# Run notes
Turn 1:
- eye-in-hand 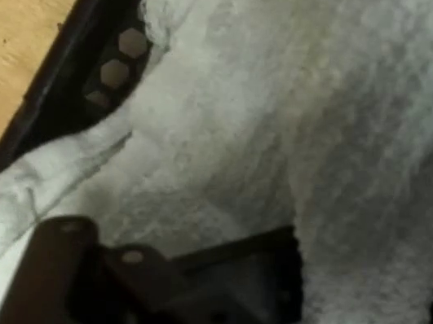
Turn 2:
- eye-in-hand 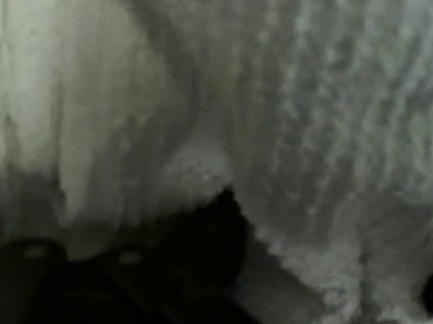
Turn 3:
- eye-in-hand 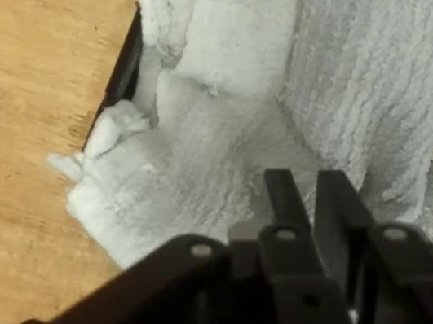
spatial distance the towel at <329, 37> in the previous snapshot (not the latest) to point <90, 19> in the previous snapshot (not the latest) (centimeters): 4.9
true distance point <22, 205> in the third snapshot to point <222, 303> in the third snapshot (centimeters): 27.6
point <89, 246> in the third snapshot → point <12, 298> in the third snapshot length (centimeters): 6.2
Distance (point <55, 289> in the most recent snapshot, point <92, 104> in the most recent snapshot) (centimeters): 12.3
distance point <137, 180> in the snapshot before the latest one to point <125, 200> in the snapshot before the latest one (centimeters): 0.5
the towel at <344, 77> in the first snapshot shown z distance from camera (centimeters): 11.6
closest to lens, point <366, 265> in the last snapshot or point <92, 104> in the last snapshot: point <366, 265> in the last snapshot
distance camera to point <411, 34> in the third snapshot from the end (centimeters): 10.9
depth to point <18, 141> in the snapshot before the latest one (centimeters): 13.0
